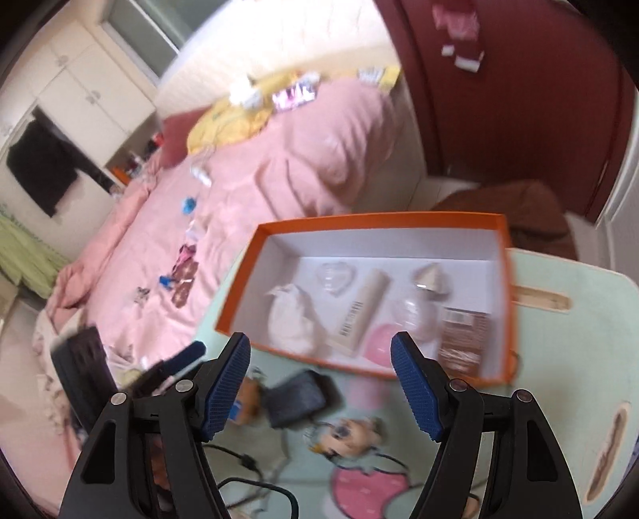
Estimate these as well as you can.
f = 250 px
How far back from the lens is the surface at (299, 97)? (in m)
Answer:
0.682 m.
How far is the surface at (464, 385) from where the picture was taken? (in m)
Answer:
Approximately 0.069 m.
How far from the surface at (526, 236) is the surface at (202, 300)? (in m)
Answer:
0.754 m or so.
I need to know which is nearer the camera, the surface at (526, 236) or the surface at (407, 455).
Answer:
The surface at (407, 455) is nearer the lens.
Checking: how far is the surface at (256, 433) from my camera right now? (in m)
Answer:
0.209 m or so.
